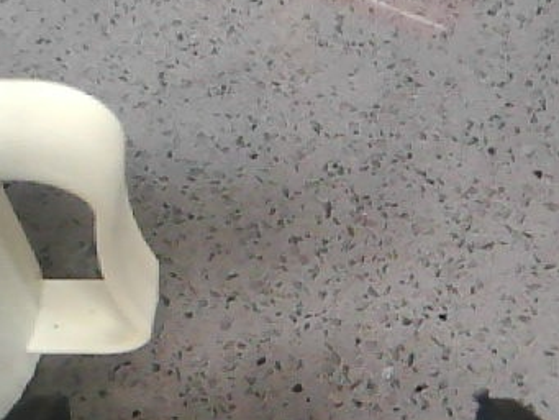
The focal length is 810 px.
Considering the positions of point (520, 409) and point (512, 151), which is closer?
point (520, 409)

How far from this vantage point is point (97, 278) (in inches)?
8.08

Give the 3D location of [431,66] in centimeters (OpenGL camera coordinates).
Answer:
(4.5, 4.2, -24.2)

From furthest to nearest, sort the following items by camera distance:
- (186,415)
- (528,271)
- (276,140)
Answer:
(276,140) > (528,271) > (186,415)

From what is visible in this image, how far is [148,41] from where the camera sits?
0.245m

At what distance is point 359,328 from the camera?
19.7 cm

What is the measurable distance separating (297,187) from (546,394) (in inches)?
3.22

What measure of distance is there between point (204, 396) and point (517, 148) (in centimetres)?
11.1

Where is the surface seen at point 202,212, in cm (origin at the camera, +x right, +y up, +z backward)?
(-2.1, -0.1, -21.5)

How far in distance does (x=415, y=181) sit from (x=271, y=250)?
0.045 m

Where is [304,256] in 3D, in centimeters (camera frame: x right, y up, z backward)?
(0.6, -1.2, -20.8)

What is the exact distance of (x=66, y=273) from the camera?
206 millimetres

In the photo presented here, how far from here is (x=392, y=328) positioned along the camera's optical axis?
0.197 m

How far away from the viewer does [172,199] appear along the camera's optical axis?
21.7cm

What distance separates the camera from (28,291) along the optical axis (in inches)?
6.96

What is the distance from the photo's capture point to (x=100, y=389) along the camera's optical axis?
18.9 cm

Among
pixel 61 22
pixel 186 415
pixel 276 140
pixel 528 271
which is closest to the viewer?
pixel 186 415

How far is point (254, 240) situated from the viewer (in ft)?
0.690

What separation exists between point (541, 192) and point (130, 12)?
133 mm

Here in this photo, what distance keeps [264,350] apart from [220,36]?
10.2cm

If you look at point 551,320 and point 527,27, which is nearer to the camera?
point 551,320

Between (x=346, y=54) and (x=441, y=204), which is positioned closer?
(x=441, y=204)

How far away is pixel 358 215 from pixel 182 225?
47 mm
